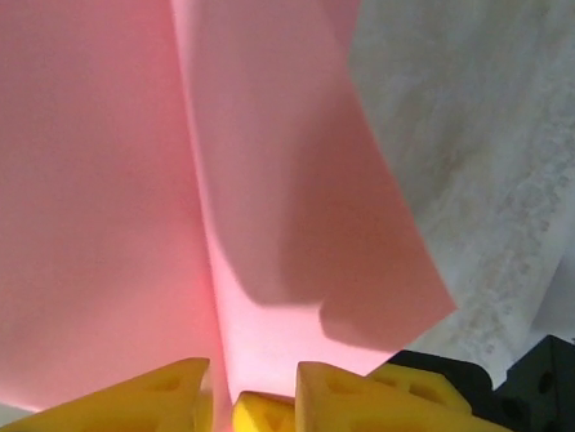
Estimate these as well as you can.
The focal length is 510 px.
(1) Range to point (18,395) (centimetres)?
Solution: Its depth is about 9.4 centimeters.
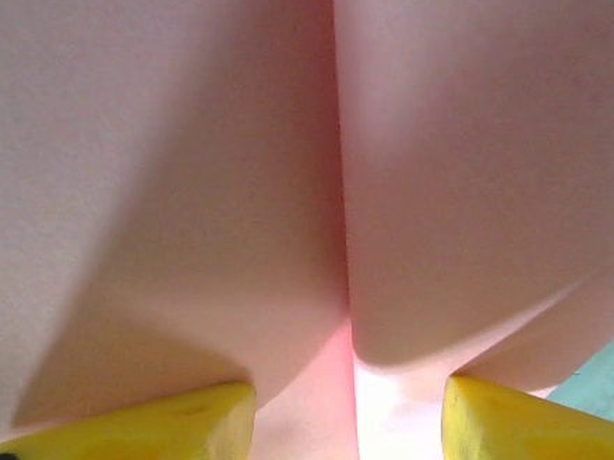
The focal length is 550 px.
(2) Range to point (278,194) (centimetres)?
Solution: Its depth is about 7.6 centimeters.
